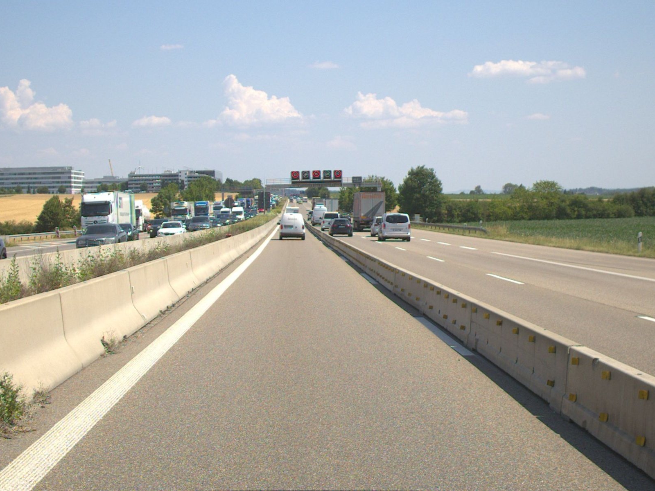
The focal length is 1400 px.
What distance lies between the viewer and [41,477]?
27.3 feet

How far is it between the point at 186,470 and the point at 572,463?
8.15 feet

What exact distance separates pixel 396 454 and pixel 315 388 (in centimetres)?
362

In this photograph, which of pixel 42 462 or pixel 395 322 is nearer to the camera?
pixel 42 462

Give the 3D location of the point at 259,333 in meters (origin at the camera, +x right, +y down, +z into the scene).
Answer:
(-0.93, 1.18, 19.04)

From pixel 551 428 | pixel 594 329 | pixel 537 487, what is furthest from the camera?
pixel 594 329

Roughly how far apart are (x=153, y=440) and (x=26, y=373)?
2.07 meters

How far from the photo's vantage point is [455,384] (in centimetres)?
1332

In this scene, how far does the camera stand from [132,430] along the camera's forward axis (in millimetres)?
10249

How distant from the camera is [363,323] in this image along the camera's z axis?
20829 millimetres

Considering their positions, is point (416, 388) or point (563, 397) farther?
point (416, 388)

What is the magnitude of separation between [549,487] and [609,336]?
11.4 m

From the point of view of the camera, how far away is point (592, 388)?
1031 cm

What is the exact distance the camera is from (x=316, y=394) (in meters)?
12.5

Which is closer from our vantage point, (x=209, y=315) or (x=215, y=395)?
(x=215, y=395)

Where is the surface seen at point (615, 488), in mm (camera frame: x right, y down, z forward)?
(1661, 1394, 8117)

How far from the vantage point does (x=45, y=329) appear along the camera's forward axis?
12.6 m

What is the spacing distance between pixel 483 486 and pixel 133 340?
382 inches

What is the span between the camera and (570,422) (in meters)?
10.8

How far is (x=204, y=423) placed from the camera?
1062 cm

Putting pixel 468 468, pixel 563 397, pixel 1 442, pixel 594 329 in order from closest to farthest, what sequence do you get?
pixel 468 468, pixel 1 442, pixel 563 397, pixel 594 329

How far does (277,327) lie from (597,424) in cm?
1030

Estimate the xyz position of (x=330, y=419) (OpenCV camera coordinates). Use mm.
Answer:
(19, 1336, 10858)
